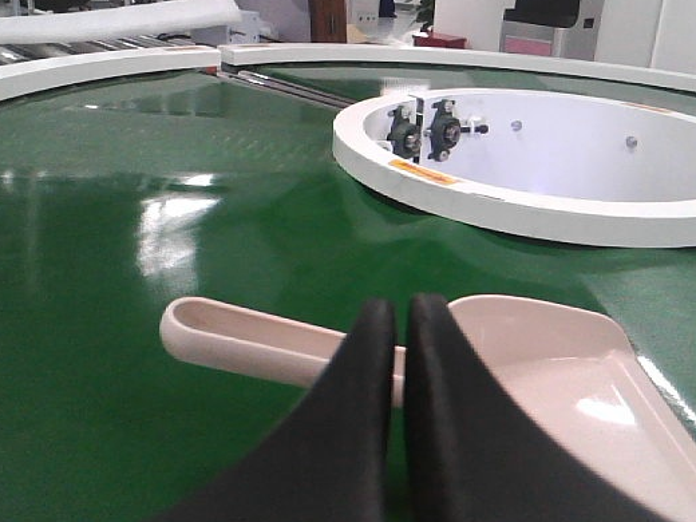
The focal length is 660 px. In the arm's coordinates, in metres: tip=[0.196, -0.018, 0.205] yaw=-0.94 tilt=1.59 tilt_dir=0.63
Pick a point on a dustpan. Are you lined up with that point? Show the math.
Dustpan: at (581, 407)
Going straight down, the gripper lands at: (401, 340)
Offset right in the picture: about 0.119 m
Offset up in the picture: about 0.215 m (as if seen from straight overhead; perspective puts the point's pixel below the landing spot)
Picture right, in the arm's axes = (cos(yaw), sin(yaw)) = (cos(-0.94), sin(-0.94)) = (0.590, -0.808)
Picture up, in the arm's axes = (-sin(yaw), cos(yaw)) = (0.808, 0.590)
Move = offset right * picture right + offset up * picture up = 0.119 * (0.590, -0.808) + 0.215 * (0.808, 0.590) = (0.244, 0.031) m
Target = tip + move = (0.196, -0.018) + (0.244, 0.031) = (0.440, 0.013) m
Length of the move = sqrt(0.244^2 + 0.031^2) = 0.246 m
Lined up (within 0.02 m)? 0.246 >= 0.02, so no
